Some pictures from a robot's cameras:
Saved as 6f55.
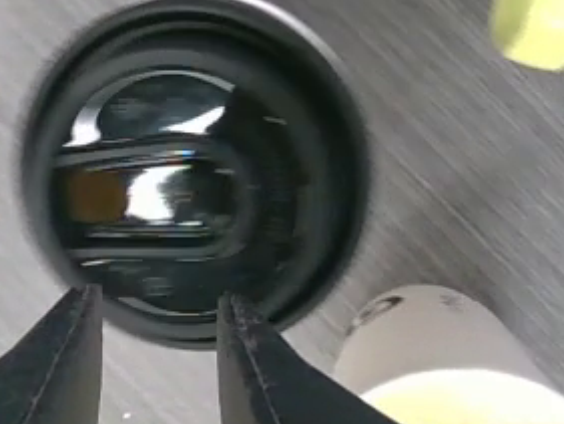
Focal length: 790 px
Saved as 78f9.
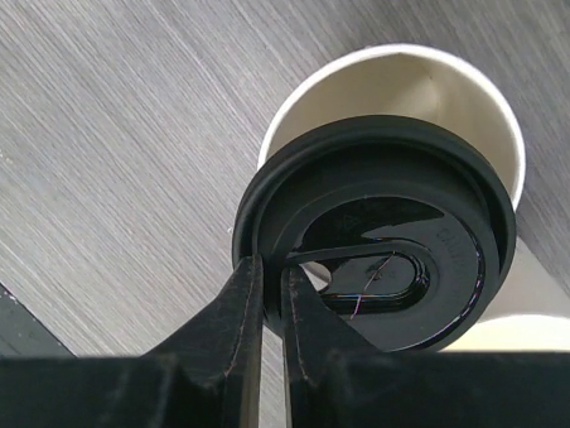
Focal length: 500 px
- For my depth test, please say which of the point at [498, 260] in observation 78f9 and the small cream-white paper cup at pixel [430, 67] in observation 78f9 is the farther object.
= small cream-white paper cup at pixel [430, 67] in observation 78f9
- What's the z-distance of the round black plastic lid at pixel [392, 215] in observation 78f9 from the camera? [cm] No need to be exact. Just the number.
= 13
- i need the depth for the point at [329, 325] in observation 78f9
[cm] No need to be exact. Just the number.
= 9
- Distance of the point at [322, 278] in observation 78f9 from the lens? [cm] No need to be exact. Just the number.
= 14
